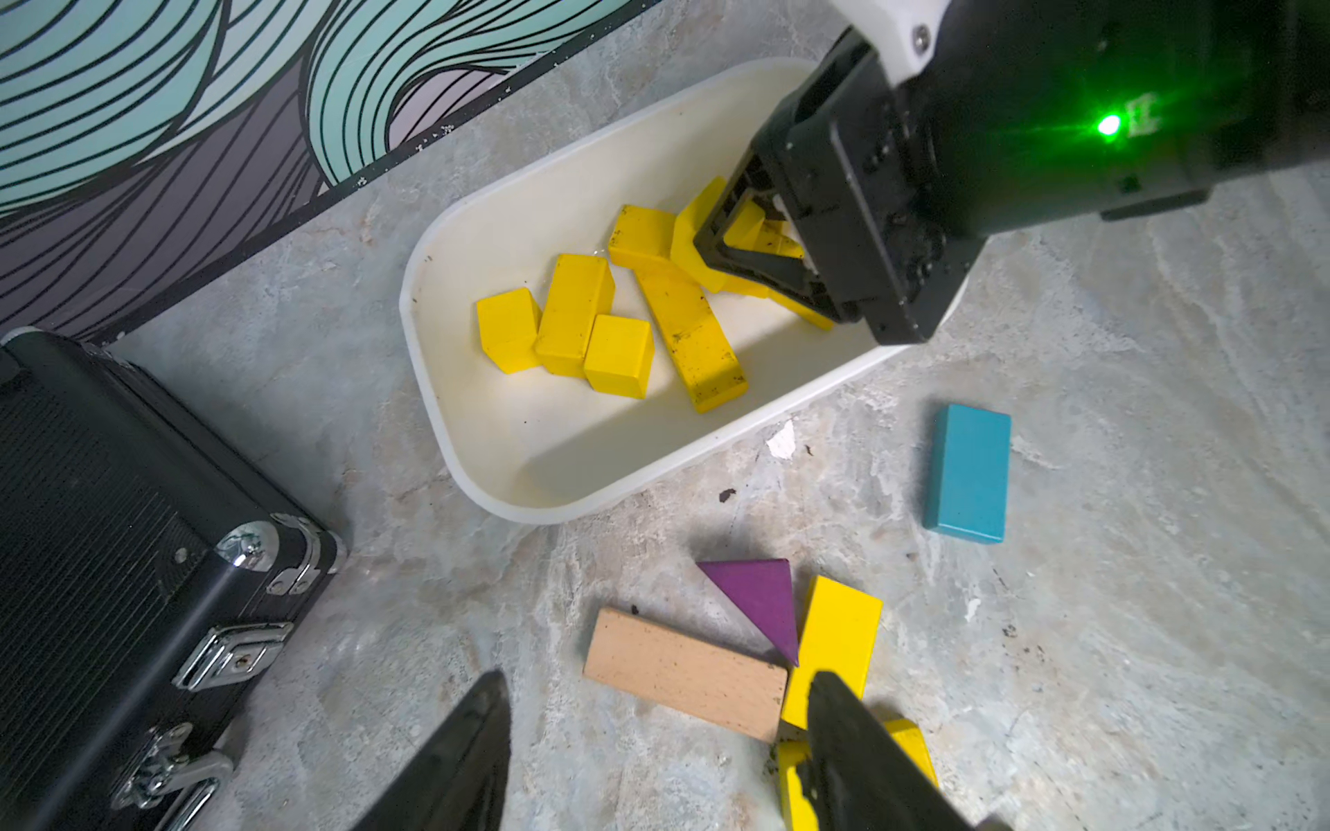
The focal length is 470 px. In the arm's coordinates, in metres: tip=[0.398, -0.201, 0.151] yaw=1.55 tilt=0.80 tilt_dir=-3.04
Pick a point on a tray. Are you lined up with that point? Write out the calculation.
Tray: pixel (562, 447)
Where the gripper would land if lowered straight down: (692, 632)
Error right in the image ≈ -0.070 m
Error up in the image ≈ 0.088 m
Image right, in the arm's axes = (cos(yaw), sin(yaw)) = (cos(1.55), sin(1.55)) = (0.021, 1.000)
Image up, in the arm's axes = (-sin(yaw), cos(yaw)) = (-1.000, 0.021)
Move = error right · image right + error up · image up = -0.070 · (0.021, 1.000) + 0.088 · (-1.000, 0.021) = (-0.089, -0.068) m
Goal = tip + move = (0.398, -0.201) + (-0.089, -0.068) = (0.309, -0.269) m
Distance to move = √((-0.089)² + (-0.068)²) = 0.112 m
Lined up (within 0.02 m)? 0.112 ≥ 0.02, so no
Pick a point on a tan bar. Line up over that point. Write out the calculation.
Tan bar: pixel (683, 672)
Where the gripper would land if lowered straight down: (692, 632)
Error right in the image ≈ -0.005 m
Error up in the image ≈ -0.016 m
Image right, in the arm's axes = (cos(yaw), sin(yaw)) = (cos(1.55), sin(1.55)) = (0.021, 1.000)
Image up, in the arm's axes = (-sin(yaw), cos(yaw)) = (-1.000, 0.021)
Move = error right · image right + error up · image up = -0.005 · (0.021, 1.000) + (-0.016) · (-1.000, 0.021) = (0.016, -0.005) m
Goal = tip + move = (0.398, -0.201) + (0.016, -0.005) = (0.414, -0.206) m
Distance to move = √(0.016² + (-0.005)²) = 0.017 m
Already lined up (within 0.02 m)? 0.017 < 0.02, so yes
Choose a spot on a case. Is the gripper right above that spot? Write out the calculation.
Case: pixel (108, 505)
Where the gripper would land if lowered straight down: (692, 632)
Error right in the image ≈ -0.262 m
Error up in the image ≈ 0.052 m
Image right, in the arm's axes = (cos(yaw), sin(yaw)) = (cos(1.55), sin(1.55)) = (0.021, 1.000)
Image up, in the arm's axes = (-sin(yaw), cos(yaw)) = (-1.000, 0.021)
Move = error right · image right + error up · image up = -0.262 · (0.021, 1.000) + 0.052 · (-1.000, 0.021) = (-0.058, -0.261) m
Goal = tip + move = (0.398, -0.201) + (-0.058, -0.261) = (0.340, -0.462) m
Distance to move = √((-0.058)² + (-0.261)²) = 0.267 m
Lined up (within 0.02 m)? 0.267 ≥ 0.02, so no
